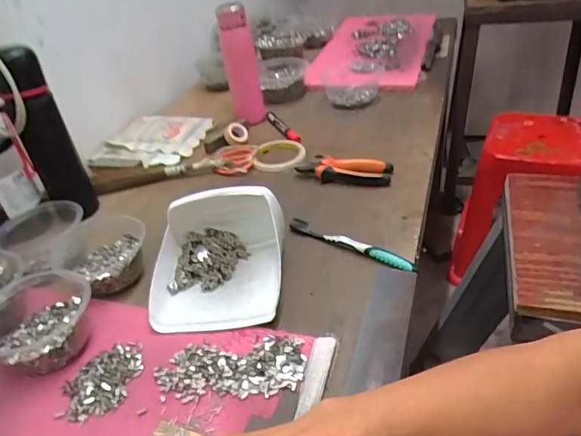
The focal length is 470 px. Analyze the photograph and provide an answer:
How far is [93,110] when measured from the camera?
94.9cm

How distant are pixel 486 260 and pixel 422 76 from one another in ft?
1.472

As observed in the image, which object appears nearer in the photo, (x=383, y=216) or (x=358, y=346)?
(x=358, y=346)

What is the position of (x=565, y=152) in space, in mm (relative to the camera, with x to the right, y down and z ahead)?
(715, -170, 1228)

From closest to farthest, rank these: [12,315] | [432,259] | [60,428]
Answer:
[60,428] → [12,315] → [432,259]

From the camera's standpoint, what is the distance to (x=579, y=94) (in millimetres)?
1583

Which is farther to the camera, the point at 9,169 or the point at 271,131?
the point at 271,131

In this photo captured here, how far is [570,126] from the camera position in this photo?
1305 millimetres

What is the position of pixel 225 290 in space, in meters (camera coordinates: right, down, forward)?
(-0.077, 0.086, 0.561)

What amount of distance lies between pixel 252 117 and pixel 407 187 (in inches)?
16.73

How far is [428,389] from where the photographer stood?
35.3 cm

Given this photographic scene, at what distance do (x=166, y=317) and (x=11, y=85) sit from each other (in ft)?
1.160

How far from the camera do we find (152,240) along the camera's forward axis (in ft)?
2.164

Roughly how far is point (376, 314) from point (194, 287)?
0.218 m

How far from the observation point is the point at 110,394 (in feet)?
1.491

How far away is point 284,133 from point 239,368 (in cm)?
52.4

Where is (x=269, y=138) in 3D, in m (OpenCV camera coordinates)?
(-0.039, -0.149, 0.883)

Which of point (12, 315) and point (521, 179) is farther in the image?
point (521, 179)

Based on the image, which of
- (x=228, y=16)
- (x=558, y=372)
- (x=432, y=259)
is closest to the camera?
(x=558, y=372)

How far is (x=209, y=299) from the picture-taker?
55.5cm

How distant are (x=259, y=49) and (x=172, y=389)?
1.007 meters

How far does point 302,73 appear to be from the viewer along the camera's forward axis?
1.034m

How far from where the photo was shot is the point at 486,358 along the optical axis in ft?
1.213
